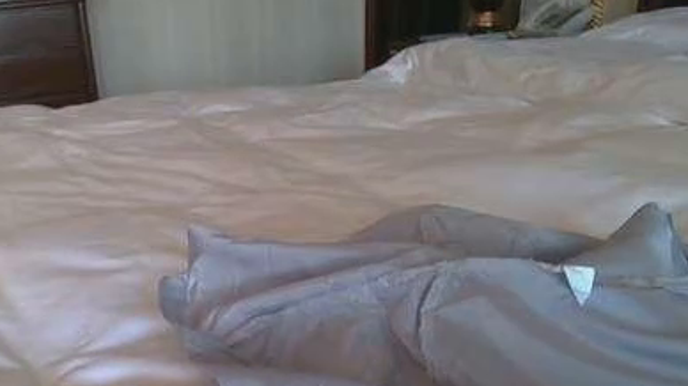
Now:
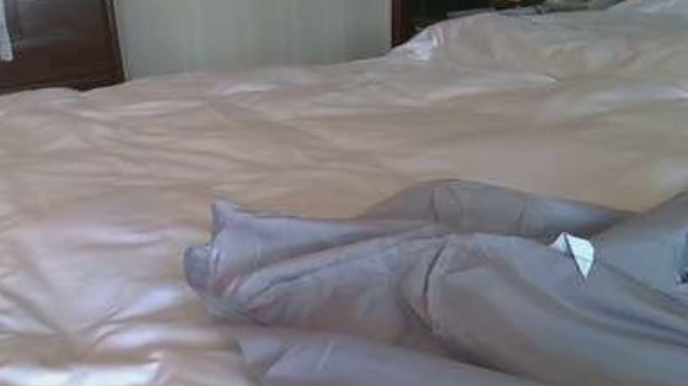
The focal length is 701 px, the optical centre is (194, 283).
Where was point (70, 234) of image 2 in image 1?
[37, 259]
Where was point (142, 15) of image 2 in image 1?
[117, 33]
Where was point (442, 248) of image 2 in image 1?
[434, 277]
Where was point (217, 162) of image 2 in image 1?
[192, 183]
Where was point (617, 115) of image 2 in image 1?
[597, 141]
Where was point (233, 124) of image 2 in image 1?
[208, 145]
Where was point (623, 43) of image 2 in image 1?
[597, 69]
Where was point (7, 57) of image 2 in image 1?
out of view
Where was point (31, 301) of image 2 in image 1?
out of view
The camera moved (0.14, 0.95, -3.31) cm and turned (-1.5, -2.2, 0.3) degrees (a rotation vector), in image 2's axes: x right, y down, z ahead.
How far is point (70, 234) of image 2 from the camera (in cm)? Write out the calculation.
Same point in image 1: (37, 259)
Lens distortion: small
Corrected for the turn = (37, 259) rotated by (1.5, 2.2, -0.3) degrees = (65, 242)
Parallax in y = 242 - 234 = 8 px, too small to triangulate
Estimated depth ≈ 71.1 cm
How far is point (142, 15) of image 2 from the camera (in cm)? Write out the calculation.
Same point in image 1: (117, 33)
Lens distortion: small
Corrected for the turn = (117, 33) rotated by (1.5, 2.2, -0.3) degrees = (142, 13)
Parallax in y = 13 - 15 = -2 px, too small to triangulate
Estimated depth ≈ 347.5 cm
